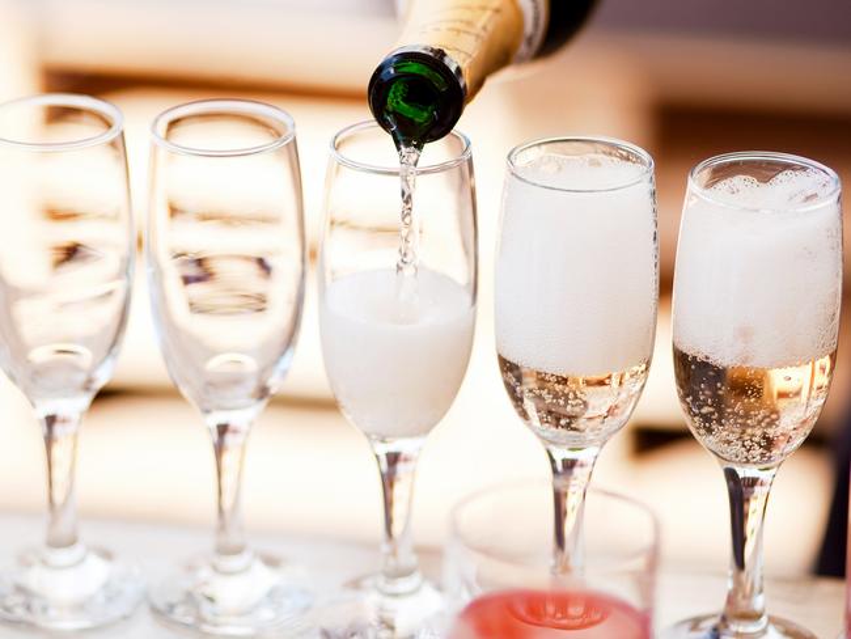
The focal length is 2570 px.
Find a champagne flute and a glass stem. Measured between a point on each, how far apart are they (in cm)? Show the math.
Champagne flute: pixel (225, 324), depth ≈ 95.2 cm
Glass stem: pixel (746, 550), depth ≈ 92.7 cm
Difference across the image ≈ 20.7 cm
Depth difference = 95.2 - 92.7 = 2.5 cm
Total distance = √(difference across the image² + depth difference²) = √(20.7² + 2.5²) = 20.9 cm
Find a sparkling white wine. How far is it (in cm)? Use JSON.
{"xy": [756, 312], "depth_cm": 87.8}
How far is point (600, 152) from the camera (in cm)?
92.5
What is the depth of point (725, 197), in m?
0.891
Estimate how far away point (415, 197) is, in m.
0.926
